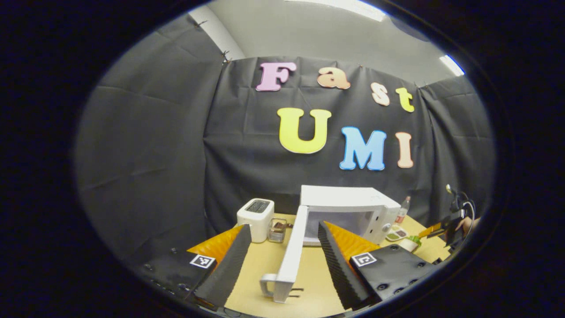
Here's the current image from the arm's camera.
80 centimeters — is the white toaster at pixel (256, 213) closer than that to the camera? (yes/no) Yes.
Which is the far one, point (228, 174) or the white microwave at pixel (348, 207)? Looks like point (228, 174).
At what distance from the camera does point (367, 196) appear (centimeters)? I'd say 56.0 centimeters.
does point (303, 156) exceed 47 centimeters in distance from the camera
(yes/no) Yes.
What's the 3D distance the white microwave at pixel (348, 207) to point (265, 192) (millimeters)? approx 557 millimeters
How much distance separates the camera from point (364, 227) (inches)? Roughly 20.5 inches from the viewpoint.
